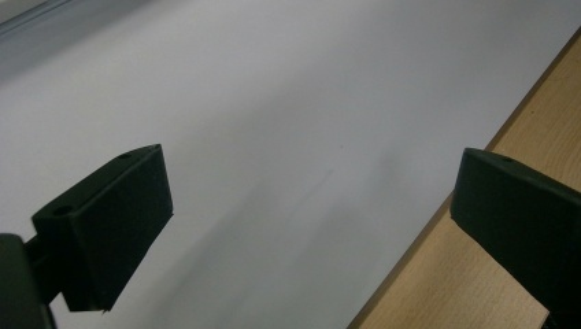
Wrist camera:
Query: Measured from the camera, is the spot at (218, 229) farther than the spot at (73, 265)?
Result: yes
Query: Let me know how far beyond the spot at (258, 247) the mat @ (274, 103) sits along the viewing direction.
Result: 1.3 inches
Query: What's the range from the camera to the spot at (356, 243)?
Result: 4.8 inches
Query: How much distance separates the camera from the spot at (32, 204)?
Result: 5.1 inches
